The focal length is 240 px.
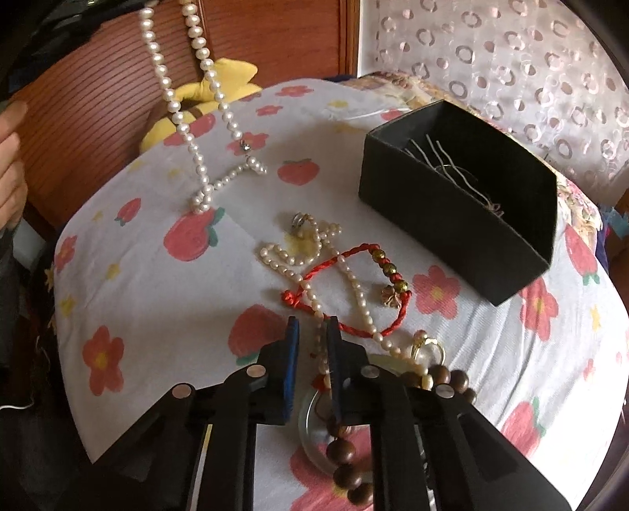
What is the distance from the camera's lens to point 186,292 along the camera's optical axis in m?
0.14

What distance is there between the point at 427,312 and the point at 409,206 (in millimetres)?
63

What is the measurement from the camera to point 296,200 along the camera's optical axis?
0.17 meters

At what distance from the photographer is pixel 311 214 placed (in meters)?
0.17

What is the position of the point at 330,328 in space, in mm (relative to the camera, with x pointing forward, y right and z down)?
(105, 7, 28)

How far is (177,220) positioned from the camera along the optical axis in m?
0.17

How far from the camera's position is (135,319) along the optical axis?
0.13 m

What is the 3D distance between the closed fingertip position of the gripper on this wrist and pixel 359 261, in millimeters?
50

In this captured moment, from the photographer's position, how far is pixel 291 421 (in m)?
0.10

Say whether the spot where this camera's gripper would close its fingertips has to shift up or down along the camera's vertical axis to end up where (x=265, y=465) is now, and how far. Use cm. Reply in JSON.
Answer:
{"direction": "down", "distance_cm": 6.6}

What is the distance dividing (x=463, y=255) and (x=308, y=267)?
0.307 feet

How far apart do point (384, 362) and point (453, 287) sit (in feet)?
0.22

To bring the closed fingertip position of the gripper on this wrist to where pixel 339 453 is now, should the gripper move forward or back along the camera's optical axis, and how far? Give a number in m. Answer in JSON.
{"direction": "back", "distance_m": 0.048}

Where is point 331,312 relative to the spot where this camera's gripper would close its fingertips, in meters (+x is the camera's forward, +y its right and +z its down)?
(0.001, 0.009, -0.011)

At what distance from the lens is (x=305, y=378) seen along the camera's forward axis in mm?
114

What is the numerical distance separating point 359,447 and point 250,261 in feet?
0.41

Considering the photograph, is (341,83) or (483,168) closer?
(483,168)

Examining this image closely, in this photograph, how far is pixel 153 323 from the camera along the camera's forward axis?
12.9cm

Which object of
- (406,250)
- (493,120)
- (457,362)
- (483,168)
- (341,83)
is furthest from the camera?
(493,120)

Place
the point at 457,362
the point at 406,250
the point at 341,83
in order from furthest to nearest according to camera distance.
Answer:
the point at 341,83, the point at 406,250, the point at 457,362

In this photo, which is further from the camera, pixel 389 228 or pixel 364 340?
pixel 389 228

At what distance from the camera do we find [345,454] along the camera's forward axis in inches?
3.17

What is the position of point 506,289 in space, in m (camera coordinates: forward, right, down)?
(0.107, 0.112, 0.014)

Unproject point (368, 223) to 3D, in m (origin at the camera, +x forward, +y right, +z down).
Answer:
(0.159, 0.037, -0.028)

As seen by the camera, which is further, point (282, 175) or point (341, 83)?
point (341, 83)

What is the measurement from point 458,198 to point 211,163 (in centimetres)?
20.8
